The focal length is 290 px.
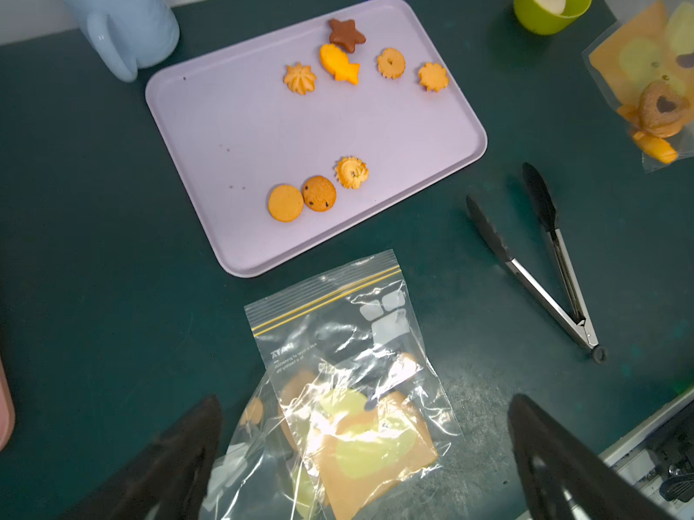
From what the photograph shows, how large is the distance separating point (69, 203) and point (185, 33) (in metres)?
0.247

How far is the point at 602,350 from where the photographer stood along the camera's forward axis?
34.8 centimetres

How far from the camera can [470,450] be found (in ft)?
1.078

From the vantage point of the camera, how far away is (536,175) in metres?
0.367

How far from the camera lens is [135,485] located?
0.220 feet

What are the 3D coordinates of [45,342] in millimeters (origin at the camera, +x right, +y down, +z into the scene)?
(-303, 78, 316)

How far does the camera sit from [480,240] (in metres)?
0.373

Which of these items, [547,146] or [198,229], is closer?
[198,229]

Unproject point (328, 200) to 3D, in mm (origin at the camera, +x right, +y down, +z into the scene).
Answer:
(-22, -69, 358)

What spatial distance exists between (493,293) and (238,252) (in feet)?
1.035

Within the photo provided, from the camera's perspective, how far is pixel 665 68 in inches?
9.86

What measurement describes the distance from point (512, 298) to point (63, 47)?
0.634m

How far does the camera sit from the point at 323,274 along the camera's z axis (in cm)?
31.5

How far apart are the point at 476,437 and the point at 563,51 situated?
1.831ft

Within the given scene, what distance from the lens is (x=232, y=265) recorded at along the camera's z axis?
0.341 m

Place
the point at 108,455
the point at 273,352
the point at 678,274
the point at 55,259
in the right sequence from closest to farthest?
the point at 273,352 < the point at 108,455 < the point at 55,259 < the point at 678,274

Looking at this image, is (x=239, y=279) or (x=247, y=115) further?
(x=247, y=115)

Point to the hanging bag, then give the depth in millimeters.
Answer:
[673,81], 249 millimeters
